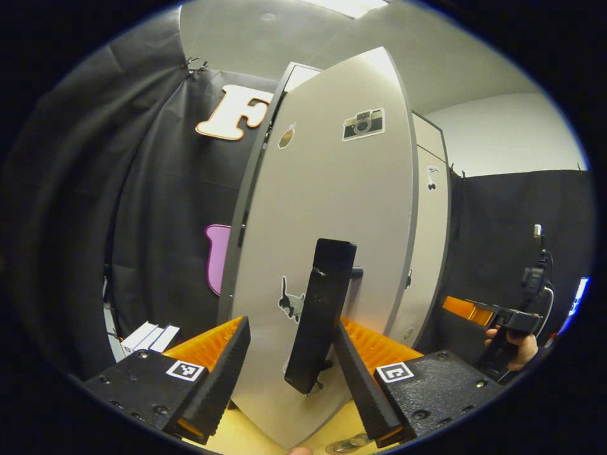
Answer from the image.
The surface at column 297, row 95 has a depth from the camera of 11.2 inches.
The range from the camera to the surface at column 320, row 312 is 4.8 inches.
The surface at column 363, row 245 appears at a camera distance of 5.5 inches.
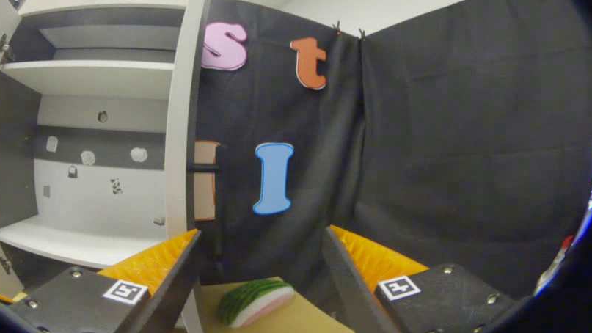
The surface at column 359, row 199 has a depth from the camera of 41.5 inches.
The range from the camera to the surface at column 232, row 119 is 30.8 inches.
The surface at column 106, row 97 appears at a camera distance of 19.7 inches.
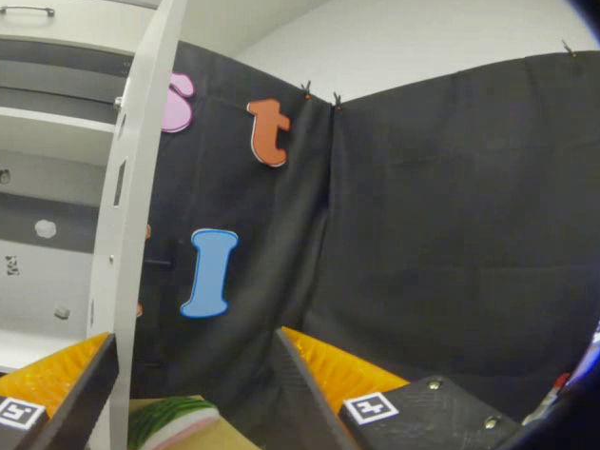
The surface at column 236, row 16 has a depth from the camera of 69.3 inches.
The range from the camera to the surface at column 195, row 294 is 33.3 inches.
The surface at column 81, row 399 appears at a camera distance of 2.9 inches.
